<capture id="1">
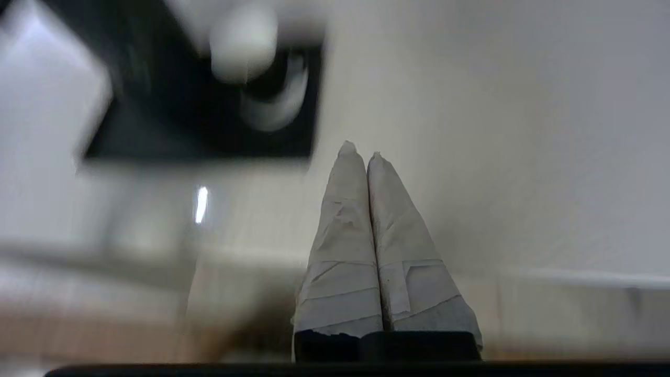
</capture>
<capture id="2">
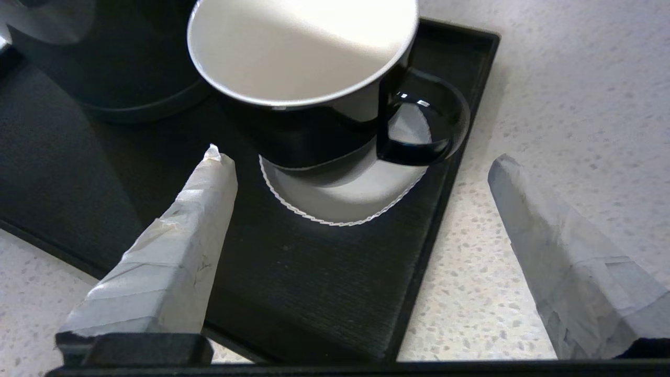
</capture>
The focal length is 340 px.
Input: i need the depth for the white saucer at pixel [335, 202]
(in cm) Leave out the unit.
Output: 19.9
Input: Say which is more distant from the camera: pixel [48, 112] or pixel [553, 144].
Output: pixel [48, 112]
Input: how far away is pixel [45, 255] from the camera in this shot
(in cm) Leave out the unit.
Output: 20.5
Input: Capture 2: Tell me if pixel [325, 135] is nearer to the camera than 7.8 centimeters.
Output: no
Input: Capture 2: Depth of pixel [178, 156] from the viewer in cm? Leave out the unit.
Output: 22.4
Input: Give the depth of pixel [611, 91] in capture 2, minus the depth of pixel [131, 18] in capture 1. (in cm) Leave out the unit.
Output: -16.1
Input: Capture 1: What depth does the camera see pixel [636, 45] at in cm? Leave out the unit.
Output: 42.6
